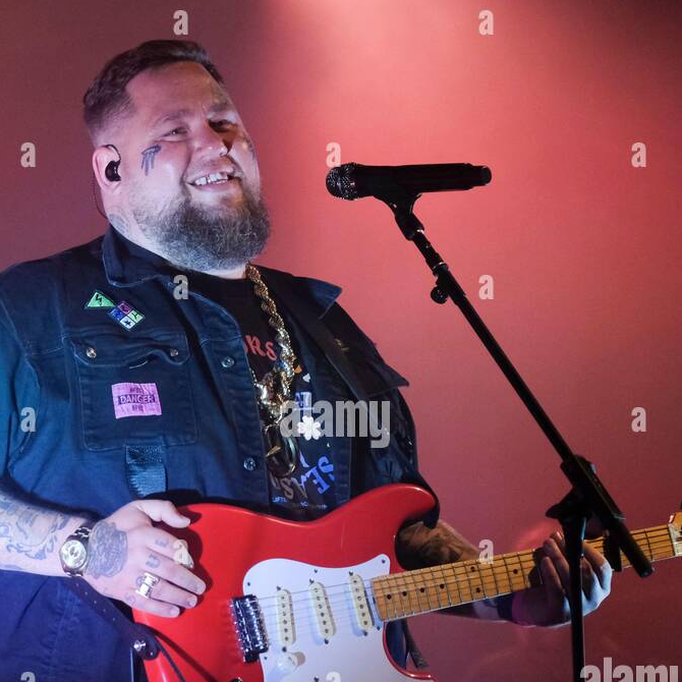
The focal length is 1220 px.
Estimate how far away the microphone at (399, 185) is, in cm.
242.2
